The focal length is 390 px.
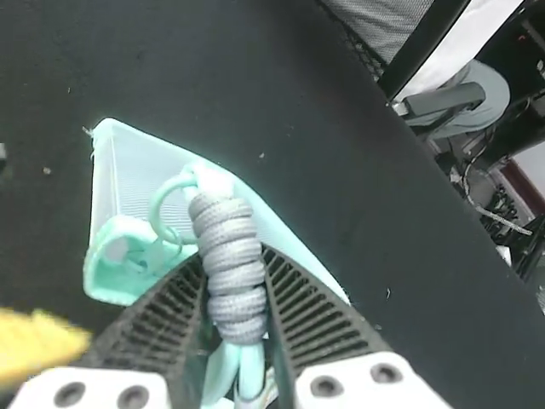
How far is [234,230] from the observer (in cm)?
11.2

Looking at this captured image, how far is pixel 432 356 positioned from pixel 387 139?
0.239 metres

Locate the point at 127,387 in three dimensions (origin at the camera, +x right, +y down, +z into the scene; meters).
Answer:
(-0.026, 0.035, 0.072)

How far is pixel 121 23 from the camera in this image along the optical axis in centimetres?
37.4

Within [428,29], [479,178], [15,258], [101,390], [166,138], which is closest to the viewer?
[101,390]

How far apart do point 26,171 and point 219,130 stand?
0.164m

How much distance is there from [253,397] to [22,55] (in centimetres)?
34.5

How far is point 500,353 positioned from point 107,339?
0.452 metres

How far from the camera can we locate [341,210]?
39.8 cm

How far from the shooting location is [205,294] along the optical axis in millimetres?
110

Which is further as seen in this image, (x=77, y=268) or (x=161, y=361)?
(x=77, y=268)

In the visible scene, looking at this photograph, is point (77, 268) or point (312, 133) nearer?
point (77, 268)

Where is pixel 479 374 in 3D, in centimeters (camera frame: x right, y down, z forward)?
(21.5, 17.8, 39.2)

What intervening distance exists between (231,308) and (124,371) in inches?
1.40

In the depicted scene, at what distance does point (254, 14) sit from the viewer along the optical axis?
44.7 cm

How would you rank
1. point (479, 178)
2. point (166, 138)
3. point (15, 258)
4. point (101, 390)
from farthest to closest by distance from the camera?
point (479, 178), point (166, 138), point (15, 258), point (101, 390)

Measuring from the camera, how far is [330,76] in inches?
18.16

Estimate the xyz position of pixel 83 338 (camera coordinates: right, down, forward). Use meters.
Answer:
(-0.129, 0.098, 0.272)

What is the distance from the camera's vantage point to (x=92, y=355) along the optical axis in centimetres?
8.3

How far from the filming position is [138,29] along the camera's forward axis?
1.245ft

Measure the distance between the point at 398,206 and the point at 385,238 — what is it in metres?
0.045

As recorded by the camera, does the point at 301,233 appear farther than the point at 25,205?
Yes

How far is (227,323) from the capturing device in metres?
0.107
